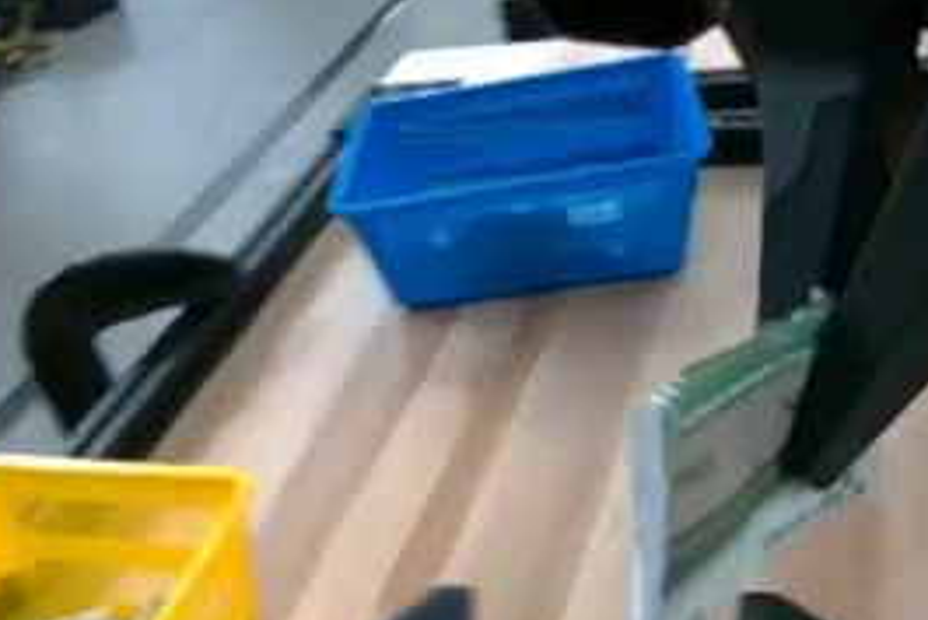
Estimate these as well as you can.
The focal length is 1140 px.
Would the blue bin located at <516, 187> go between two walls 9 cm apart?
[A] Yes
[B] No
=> [B] No
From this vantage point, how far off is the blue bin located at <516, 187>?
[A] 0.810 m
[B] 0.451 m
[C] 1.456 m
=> [B] 0.451 m
